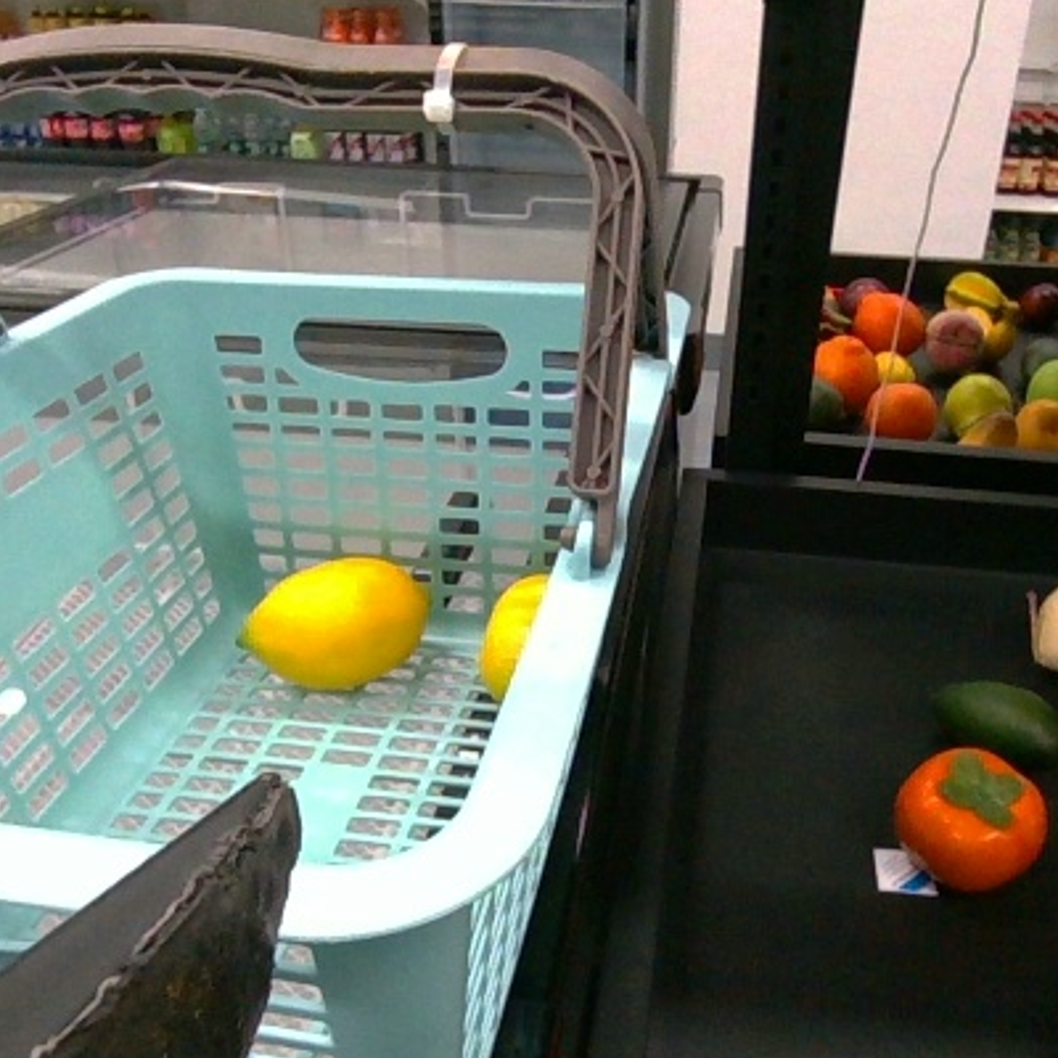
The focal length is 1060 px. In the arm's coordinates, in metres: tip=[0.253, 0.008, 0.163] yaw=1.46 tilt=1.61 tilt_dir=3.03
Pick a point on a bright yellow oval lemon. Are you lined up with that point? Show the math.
Bright yellow oval lemon: at (337, 622)
Where the gripper would land if lowered vertically: below the picture
Error right in the picture: about -0.135 m
Error up in the picture: about 0.353 m
Picture right, in the arm's axes = (cos(yaw), sin(yaw)) = (cos(1.46), sin(1.46)) = (0.111, 0.994)
Picture up, in the arm's axes = (-sin(yaw), cos(yaw)) = (-0.994, 0.111)
Move = error right * picture right + error up * picture up = -0.135 * (0.111, 0.994) + 0.353 * (-0.994, 0.111) = (-0.366, -0.095) m
New position = tip + move = (0.253, 0.008) + (-0.366, -0.095) = (-0.113, -0.087) m
Distance to move = sqrt((-0.366)^2 + (-0.095)^2) = 0.378 m
Lined up (within 0.02 m)? 0.378 >= 0.02, so no
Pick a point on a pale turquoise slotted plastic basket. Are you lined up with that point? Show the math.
Pale turquoise slotted plastic basket: at (91, 480)
Where the gripper would land if lowered vertically: below the picture
Error right in the picture: about -0.239 m
Error up in the picture: about 0.358 m
Picture right, in the arm's axes = (cos(yaw), sin(yaw)) = (cos(1.46), sin(1.46)) = (0.111, 0.994)
Picture up, in the arm's axes = (-sin(yaw), cos(yaw)) = (-0.994, 0.111)
Move = error right * picture right + error up * picture up = -0.239 * (0.111, 0.994) + 0.358 * (-0.994, 0.111) = (-0.382, -0.198) m
New position = tip + move = (0.253, 0.008) + (-0.382, -0.198) = (-0.129, -0.190) m
Distance to move = sqrt((-0.382)^2 + (-0.198)^2) = 0.430 m
Lined up (within 0.02 m)? 0.430 >= 0.02, so no
